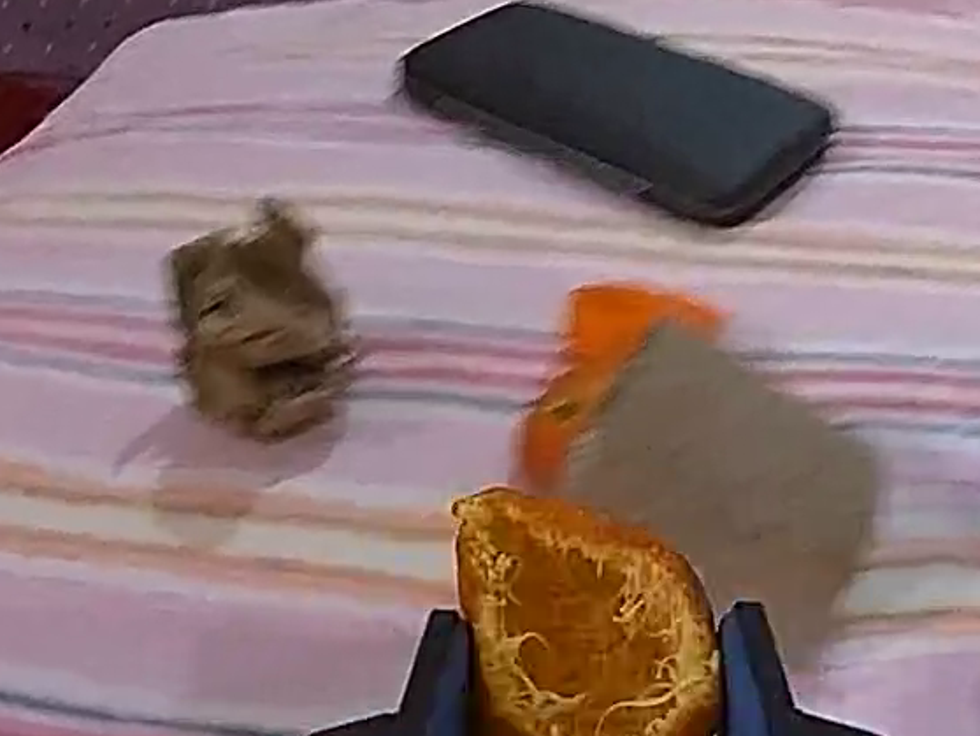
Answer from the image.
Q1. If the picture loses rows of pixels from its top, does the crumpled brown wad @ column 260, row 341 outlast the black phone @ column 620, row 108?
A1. Yes

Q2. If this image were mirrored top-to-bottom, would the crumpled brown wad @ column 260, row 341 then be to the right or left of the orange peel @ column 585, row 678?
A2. Left

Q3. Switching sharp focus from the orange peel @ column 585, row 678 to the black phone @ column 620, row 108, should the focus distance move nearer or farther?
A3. Farther

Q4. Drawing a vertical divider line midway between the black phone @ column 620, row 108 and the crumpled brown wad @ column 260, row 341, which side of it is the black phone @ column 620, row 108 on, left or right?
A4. Right

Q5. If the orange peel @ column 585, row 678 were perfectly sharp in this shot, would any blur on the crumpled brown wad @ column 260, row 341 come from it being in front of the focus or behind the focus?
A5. Behind the focus

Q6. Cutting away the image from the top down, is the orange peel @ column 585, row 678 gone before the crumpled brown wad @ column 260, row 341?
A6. No

